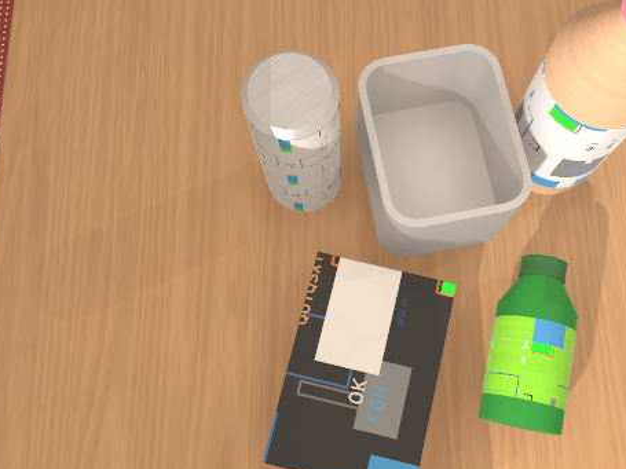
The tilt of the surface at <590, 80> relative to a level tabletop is 60°.
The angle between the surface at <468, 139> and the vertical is 90°.
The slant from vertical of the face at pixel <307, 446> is 90°.
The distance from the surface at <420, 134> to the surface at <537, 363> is 0.187m.
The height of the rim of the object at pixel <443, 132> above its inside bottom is 0.070m.
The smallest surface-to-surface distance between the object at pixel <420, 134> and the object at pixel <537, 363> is 0.024m.
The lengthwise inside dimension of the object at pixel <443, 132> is 0.105m.
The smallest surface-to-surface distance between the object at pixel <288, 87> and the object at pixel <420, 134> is 0.017m.
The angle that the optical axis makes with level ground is 74°.
